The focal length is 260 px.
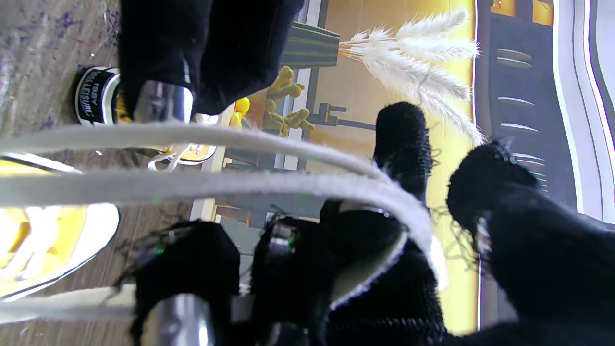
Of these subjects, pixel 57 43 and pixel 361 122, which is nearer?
pixel 57 43

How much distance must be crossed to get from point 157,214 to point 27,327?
18.9 centimetres

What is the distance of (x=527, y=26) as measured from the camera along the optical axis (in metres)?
0.581

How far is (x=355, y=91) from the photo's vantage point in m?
0.546

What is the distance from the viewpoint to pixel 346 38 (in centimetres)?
57.1

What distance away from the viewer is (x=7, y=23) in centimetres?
14.6

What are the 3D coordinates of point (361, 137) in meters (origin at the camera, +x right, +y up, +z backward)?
(0.114, 0.080, -0.530)

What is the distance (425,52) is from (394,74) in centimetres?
8.5

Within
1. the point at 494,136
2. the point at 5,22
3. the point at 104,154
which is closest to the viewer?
the point at 5,22

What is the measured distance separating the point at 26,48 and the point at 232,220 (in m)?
0.376

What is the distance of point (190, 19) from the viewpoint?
0.088 meters

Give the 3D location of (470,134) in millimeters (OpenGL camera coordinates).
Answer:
(334, 86, -527)

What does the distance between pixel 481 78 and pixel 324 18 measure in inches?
14.28

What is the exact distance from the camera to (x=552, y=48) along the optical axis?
57.1cm

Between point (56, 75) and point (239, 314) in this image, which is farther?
point (56, 75)

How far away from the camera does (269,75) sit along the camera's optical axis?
13.8 centimetres

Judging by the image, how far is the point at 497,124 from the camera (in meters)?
0.533

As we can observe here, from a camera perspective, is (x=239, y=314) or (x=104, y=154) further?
(x=104, y=154)

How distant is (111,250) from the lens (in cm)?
26.8

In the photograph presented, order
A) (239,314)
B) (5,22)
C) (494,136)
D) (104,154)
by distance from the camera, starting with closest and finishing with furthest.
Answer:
(239,314), (5,22), (104,154), (494,136)

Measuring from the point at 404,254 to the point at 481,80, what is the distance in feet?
2.075

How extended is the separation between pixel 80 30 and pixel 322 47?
45.5 centimetres

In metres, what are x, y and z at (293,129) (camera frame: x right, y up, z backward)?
(-0.024, 0.096, -0.535)
